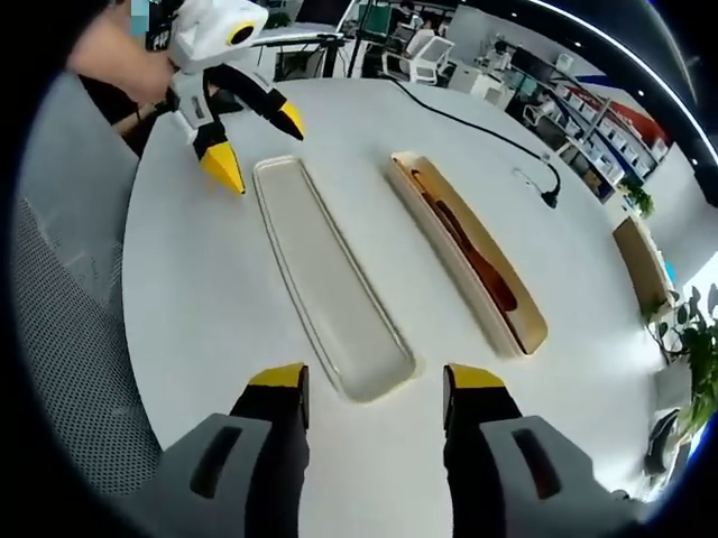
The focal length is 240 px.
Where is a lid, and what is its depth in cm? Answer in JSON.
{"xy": [325, 269], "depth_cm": 17.7}
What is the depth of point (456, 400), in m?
0.073
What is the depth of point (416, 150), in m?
0.308
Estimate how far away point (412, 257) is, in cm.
20.1
